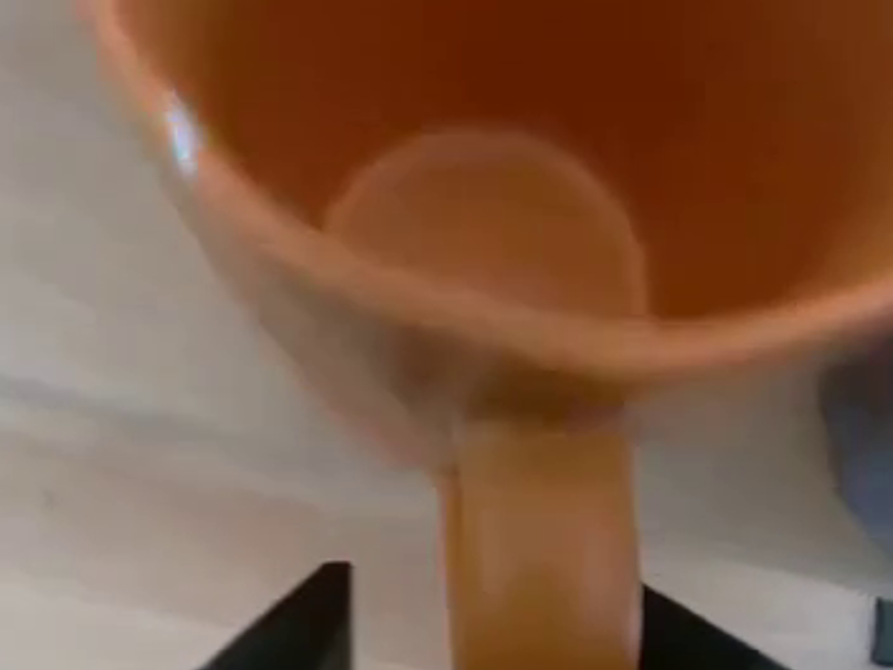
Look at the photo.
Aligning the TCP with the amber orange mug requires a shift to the right.
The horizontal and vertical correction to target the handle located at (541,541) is 0.3 cm to the right and 2.6 cm up.
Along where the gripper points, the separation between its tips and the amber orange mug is 3.7 cm.
